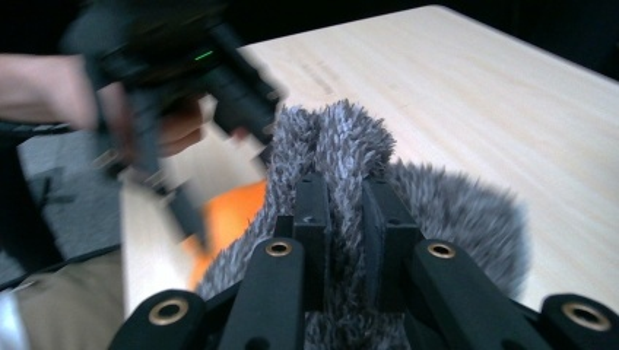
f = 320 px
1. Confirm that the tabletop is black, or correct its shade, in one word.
Pale
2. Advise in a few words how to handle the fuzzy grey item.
Gently, without tugging its pile
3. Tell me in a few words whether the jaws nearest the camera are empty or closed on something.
Closed on something
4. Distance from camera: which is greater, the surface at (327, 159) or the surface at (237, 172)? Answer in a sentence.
The surface at (237, 172) is farther.
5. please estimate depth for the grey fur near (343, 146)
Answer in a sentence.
It's 9.6 centimeters away.
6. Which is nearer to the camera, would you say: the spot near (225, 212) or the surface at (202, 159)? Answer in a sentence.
It's the spot near (225, 212).
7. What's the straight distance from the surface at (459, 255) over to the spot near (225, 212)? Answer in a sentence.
I'd say 11.8 centimeters.
